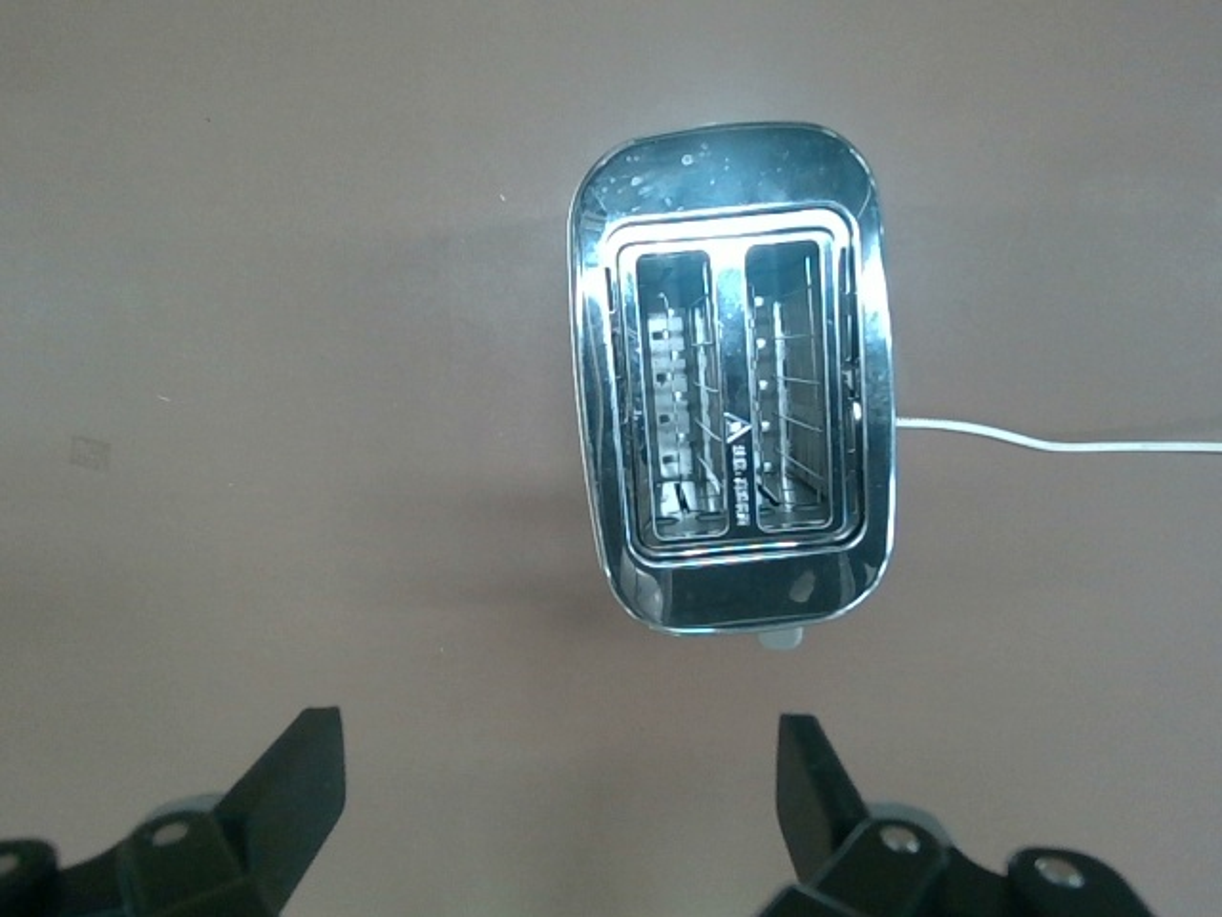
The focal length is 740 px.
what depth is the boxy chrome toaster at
36.2 centimetres.
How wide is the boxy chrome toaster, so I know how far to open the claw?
15.4 centimetres.
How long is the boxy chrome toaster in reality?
24.7 centimetres.
